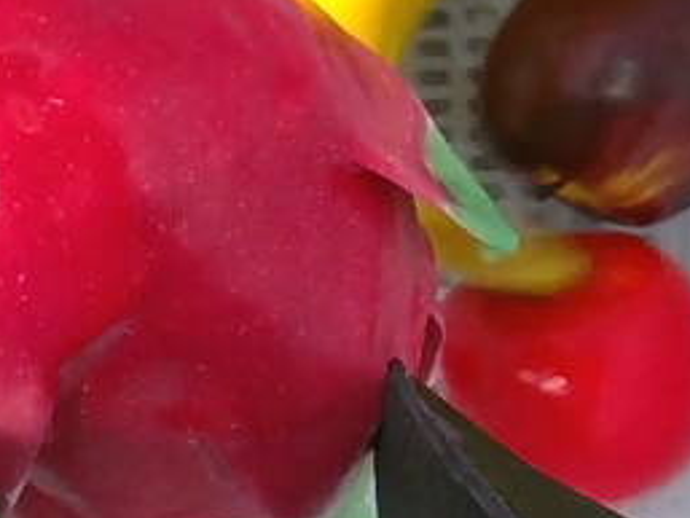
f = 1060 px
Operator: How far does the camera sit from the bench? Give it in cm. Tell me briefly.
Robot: No bench in view, so I can't say.
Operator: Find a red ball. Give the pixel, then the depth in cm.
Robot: [589, 366], 29.2 cm
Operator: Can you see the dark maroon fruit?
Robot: yep
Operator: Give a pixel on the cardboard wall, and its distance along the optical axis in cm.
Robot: This photo doesn't show any cardboard wall.
